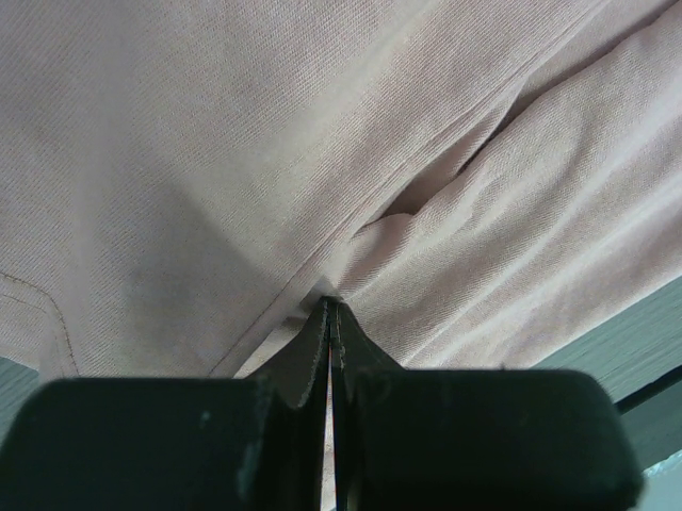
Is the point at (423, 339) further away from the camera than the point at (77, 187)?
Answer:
yes
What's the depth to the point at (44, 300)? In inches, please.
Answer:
4.7
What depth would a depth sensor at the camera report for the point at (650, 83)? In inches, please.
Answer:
4.9
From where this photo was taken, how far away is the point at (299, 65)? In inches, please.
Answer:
3.9
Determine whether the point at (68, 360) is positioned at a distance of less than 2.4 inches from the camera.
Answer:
no
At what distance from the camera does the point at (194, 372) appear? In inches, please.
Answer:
5.7
